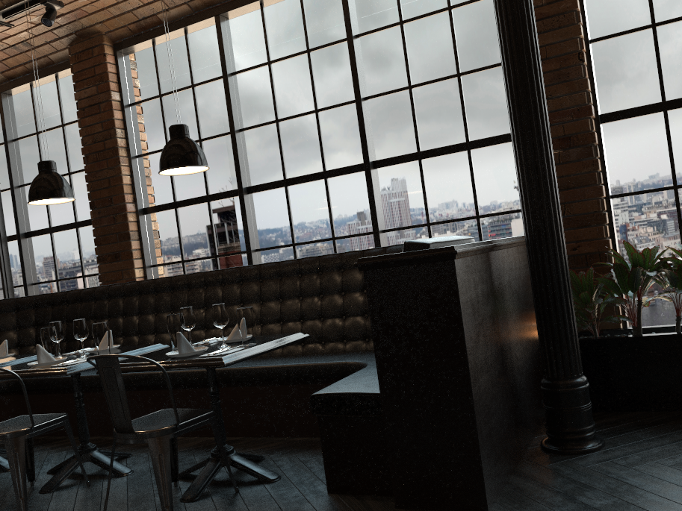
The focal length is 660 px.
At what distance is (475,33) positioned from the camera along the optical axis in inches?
193

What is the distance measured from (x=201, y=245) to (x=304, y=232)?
3.63 ft

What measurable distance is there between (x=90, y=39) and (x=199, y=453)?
4158 mm

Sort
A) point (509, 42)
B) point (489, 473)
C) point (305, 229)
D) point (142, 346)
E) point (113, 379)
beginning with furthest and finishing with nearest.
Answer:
point (305, 229)
point (142, 346)
point (509, 42)
point (113, 379)
point (489, 473)

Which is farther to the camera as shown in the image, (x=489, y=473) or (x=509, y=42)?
(x=509, y=42)

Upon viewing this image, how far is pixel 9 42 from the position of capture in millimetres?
6442

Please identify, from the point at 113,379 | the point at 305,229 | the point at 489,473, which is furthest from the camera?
the point at 305,229

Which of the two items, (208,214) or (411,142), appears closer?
(411,142)

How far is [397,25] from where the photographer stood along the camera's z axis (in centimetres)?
517

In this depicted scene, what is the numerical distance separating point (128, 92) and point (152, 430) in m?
4.20

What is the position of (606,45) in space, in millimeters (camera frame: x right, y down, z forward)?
(1799, -1424, 4521)

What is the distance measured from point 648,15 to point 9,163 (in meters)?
6.26

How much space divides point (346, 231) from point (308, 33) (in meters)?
1.68

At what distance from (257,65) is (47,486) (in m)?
3.68

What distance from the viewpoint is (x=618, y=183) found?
4534mm

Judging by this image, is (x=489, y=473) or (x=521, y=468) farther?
(x=521, y=468)

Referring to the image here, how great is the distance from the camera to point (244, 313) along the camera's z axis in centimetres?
361

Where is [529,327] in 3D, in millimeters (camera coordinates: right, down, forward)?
(1149, 441, 4036)

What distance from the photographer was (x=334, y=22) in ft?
17.7

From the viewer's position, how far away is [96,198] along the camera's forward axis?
642 centimetres

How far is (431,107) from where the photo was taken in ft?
16.7

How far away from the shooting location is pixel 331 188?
5.51 m

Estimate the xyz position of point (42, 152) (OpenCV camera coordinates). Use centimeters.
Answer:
(-317, -109, 700)
